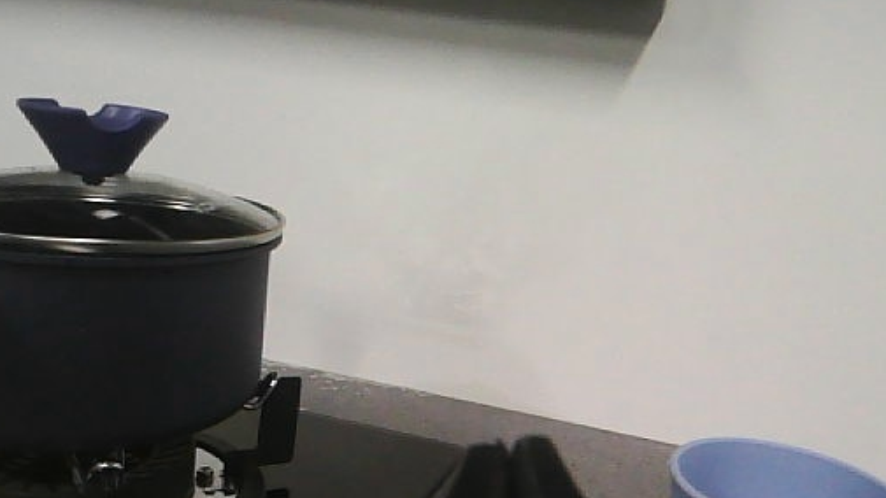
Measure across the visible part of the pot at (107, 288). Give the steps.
Physical size ≈ 15.3 cm
Edges: (116, 106), (116, 446)
Size in the image = 446 − 106 = 340 px
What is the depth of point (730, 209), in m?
0.594
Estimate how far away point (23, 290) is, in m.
0.320
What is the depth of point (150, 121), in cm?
39.0
